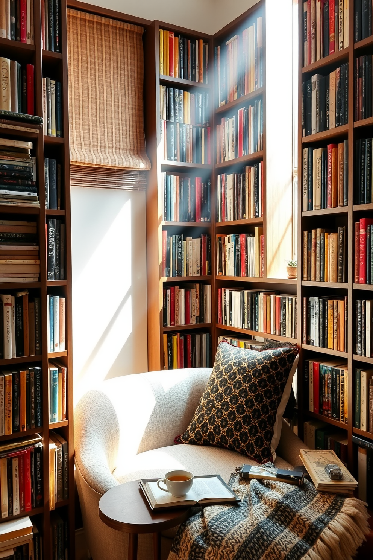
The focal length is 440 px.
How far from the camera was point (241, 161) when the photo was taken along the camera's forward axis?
244 centimetres

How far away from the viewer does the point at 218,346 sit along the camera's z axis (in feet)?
7.21

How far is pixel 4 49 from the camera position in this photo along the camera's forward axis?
1.77 meters

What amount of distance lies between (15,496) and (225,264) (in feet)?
5.14

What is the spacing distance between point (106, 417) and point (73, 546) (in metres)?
0.59

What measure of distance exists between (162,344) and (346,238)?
3.85 ft

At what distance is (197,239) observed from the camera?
2.63 meters

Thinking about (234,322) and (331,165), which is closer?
(331,165)

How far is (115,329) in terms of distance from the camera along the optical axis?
2.51 meters

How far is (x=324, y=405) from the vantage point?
6.37 feet

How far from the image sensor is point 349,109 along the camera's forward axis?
5.75 feet

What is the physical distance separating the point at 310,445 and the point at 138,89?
2099 millimetres

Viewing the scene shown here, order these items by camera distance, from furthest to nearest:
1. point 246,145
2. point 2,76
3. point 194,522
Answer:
point 246,145 > point 2,76 > point 194,522

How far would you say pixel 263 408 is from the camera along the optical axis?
1.83m

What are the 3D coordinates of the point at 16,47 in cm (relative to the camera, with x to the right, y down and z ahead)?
(-67, -92, 174)

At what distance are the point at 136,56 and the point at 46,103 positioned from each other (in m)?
0.87

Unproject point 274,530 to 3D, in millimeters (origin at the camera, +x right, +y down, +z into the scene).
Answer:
(263, 744, 1312)

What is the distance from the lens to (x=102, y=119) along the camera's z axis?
239 cm

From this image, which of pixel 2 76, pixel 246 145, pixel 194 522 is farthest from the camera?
pixel 246 145

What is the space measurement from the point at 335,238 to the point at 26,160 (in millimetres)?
1294

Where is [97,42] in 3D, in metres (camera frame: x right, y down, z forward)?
(-0.48, -1.27, 2.37)

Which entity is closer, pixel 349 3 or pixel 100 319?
pixel 349 3

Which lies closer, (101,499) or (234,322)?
(101,499)
